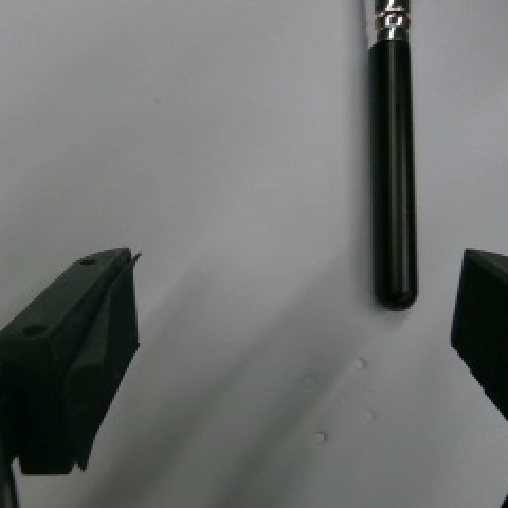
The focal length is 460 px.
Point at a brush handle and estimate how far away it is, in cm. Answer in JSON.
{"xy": [392, 159], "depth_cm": 12.5}
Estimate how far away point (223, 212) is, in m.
0.13
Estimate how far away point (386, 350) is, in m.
0.13
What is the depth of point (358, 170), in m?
0.14
